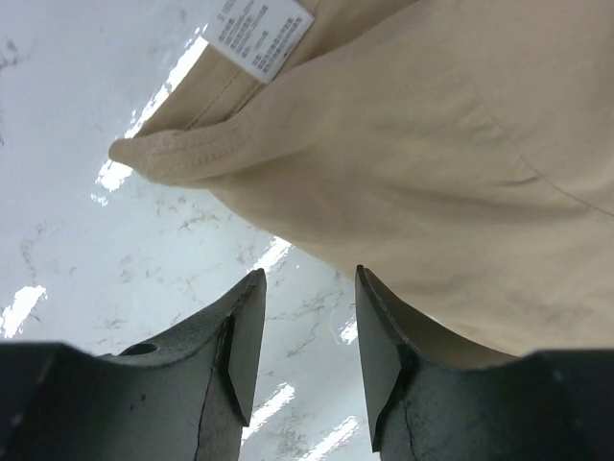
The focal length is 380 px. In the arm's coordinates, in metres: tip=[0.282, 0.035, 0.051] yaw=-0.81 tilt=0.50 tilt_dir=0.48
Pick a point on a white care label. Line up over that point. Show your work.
White care label: pixel (260, 33)
Spot straight below the gripper: (299, 245)
Error right in the image: about -0.014 m
Error up in the image: about 0.090 m
Image right, in the arm's axes = (cos(yaw), sin(yaw)) = (cos(-0.81), sin(-0.81)) = (0.689, -0.724)
Image up, in the arm's axes = (-sin(yaw), cos(yaw)) = (0.724, 0.689)
Move = error right * image right + error up * image up = -0.014 * (0.689, -0.724) + 0.090 * (0.724, 0.689) = (0.056, 0.072) m
Goal = tip + move = (0.282, 0.035) + (0.056, 0.072) = (0.338, 0.107) m
Length of the move = sqrt(0.056^2 + 0.072^2) = 0.091 m
Lined up to begin with (within 0.02 m)? 0.091 >= 0.02, so no
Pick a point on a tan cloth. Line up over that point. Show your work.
Tan cloth: pixel (432, 144)
Spot straight below the gripper: (299, 245)
Error right in the image: about 0.063 m
Error up in the image: about 0.045 m
Image right, in the arm's axes = (cos(yaw), sin(yaw)) = (cos(-0.81), sin(-0.81)) = (0.689, -0.724)
Image up, in the arm's axes = (-sin(yaw), cos(yaw)) = (0.724, 0.689)
Move = error right * image right + error up * image up = 0.063 * (0.689, -0.724) + 0.045 * (0.724, 0.689) = (0.076, -0.015) m
Goal = tip + move = (0.282, 0.035) + (0.076, -0.015) = (0.358, 0.020) m
Length of the move = sqrt(0.076^2 + (-0.015)^2) = 0.077 m
Lined up to begin with (within 0.02 m)? 0.077 >= 0.02, so no
